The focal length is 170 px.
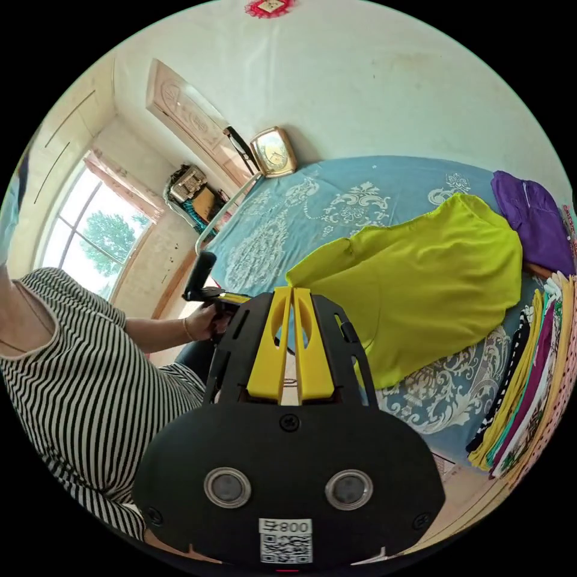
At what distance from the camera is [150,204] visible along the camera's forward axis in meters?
2.738

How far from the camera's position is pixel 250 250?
106.0cm

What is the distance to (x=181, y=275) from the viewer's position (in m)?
3.831

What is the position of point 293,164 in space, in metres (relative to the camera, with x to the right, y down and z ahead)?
(0.033, -1.160, 1.278)

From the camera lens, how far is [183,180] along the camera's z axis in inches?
91.44

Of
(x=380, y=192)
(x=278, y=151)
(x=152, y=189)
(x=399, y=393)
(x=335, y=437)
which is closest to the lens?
(x=335, y=437)

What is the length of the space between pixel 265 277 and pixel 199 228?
3.374 metres

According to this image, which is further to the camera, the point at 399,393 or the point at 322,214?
the point at 322,214

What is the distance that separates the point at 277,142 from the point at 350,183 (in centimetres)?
86.1

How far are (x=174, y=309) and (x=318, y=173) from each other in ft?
12.661

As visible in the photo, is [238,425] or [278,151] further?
[278,151]

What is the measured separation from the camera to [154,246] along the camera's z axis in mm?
3201

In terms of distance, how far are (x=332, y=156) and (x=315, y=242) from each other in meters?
0.945

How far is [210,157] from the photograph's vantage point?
2170mm

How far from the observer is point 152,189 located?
2666 millimetres

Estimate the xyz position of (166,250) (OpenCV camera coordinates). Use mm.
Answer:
(-3043, -1034, 3456)

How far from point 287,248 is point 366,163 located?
2.635 feet

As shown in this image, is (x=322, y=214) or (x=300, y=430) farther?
(x=322, y=214)

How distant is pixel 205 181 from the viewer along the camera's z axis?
8.543 feet

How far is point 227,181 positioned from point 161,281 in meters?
2.942

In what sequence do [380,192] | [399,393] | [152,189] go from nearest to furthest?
[399,393], [380,192], [152,189]

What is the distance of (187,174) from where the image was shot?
2.336m

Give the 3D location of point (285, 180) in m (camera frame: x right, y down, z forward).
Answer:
(-0.038, -1.020, 1.341)
